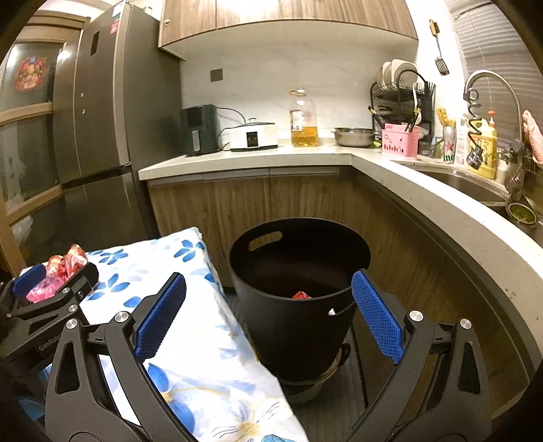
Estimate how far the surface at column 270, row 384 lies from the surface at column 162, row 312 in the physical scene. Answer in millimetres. Approximately 202mm.
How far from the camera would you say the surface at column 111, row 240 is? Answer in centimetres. Approximately 90.5cm.
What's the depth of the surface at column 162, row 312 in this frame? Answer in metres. Approximately 0.079m.
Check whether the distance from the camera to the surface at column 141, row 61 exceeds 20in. Yes.
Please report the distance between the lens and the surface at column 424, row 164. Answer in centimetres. Approximately 60.9cm.
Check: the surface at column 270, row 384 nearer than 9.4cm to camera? No.
